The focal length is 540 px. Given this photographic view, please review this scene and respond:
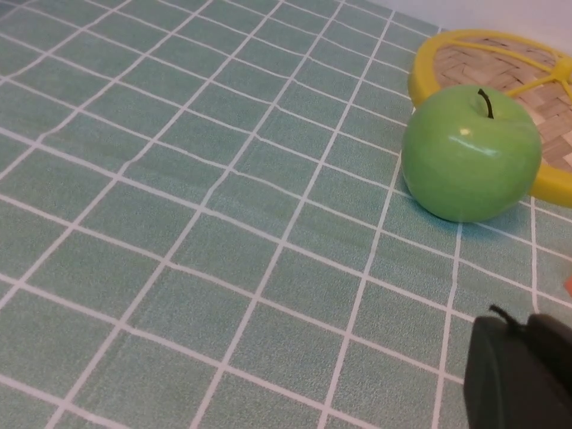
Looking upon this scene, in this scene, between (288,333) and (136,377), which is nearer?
(136,377)

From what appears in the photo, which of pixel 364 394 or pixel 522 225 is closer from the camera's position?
pixel 364 394

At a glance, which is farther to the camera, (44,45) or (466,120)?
(44,45)

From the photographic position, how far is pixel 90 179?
0.286 m

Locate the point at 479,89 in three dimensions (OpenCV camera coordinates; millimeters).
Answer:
(108, -69, 297)

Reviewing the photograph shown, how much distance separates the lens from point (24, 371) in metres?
0.210

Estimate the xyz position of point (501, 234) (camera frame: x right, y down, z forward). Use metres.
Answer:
(0.135, 0.012, 0.332)

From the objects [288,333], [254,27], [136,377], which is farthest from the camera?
[254,27]

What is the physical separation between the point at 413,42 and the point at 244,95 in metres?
0.199

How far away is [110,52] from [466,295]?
0.906ft

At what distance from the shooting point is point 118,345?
22.5 cm

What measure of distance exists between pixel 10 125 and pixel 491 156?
0.260m

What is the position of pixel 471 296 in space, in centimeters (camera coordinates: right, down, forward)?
(10.1, 4.5, 29.0)

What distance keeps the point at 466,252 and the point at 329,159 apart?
0.335 ft

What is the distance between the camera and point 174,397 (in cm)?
21.5

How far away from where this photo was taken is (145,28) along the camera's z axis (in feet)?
1.314

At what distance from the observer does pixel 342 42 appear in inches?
18.01

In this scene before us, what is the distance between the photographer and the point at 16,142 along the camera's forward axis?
0.292m

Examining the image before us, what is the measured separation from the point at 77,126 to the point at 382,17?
1.045ft

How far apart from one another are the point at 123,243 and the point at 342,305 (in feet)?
0.363

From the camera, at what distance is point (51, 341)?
22.0 centimetres

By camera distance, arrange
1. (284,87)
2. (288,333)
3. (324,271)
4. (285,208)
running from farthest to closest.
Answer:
(284,87) → (285,208) → (324,271) → (288,333)

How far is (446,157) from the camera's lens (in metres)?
0.291
